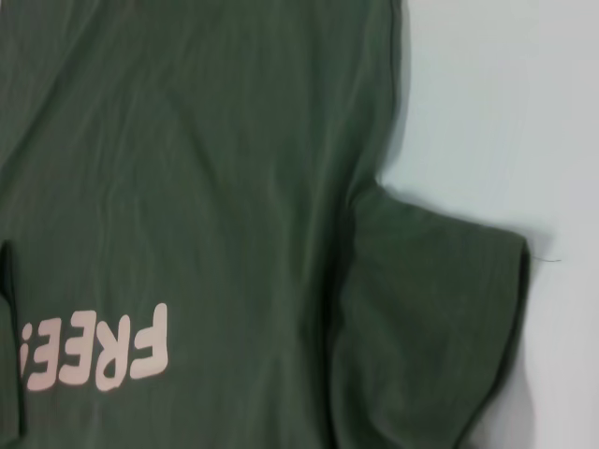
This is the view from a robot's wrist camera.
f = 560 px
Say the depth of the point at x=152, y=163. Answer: About 0.439 meters.
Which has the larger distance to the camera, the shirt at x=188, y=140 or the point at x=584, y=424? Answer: The shirt at x=188, y=140.
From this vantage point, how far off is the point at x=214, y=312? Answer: About 0.358 meters.
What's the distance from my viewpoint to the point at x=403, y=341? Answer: About 0.284 meters.
